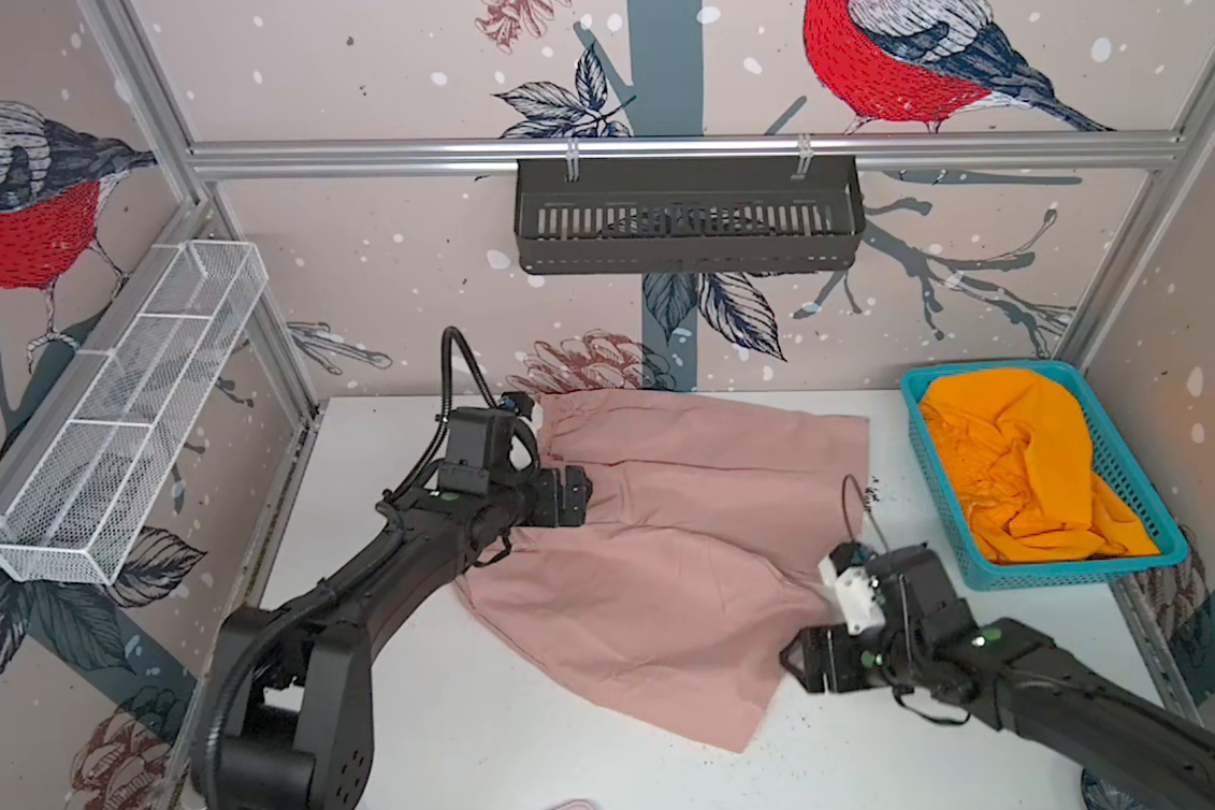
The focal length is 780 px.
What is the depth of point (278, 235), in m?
1.05
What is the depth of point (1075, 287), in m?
1.12
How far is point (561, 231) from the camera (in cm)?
94.4
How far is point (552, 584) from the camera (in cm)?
100.8
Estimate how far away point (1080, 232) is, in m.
1.04
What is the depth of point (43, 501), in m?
0.69
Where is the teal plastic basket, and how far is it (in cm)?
(1035, 478), 101.6 cm
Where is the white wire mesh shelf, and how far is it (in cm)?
(71, 518), 70.6 cm
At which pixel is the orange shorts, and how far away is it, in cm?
(1017, 443), 105.4 cm
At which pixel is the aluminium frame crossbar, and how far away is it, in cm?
(1147, 155), 93.2 cm
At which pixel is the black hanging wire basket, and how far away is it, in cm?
(575, 215), 95.2 cm
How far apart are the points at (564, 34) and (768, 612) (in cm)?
71.3
